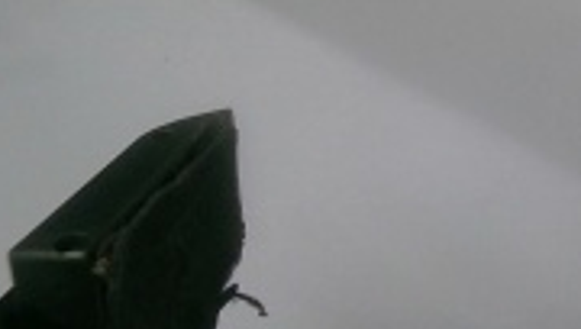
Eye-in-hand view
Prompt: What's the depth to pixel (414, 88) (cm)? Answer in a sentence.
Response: It's about 23.9 cm away.

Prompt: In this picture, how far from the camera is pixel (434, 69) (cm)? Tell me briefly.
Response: Around 24.3 cm.

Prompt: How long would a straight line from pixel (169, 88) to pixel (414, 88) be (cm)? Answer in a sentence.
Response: I get 9.4 cm.

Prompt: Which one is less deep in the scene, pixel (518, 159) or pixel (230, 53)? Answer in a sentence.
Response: Pixel (518, 159) is nearer the lens.

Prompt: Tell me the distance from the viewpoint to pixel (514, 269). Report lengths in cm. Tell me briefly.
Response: 18.3 cm, roughly.

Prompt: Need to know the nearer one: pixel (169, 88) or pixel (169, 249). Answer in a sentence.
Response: That would be pixel (169, 249).

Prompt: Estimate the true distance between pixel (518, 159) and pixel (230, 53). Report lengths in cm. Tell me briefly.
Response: Straight line: 12.4 cm.

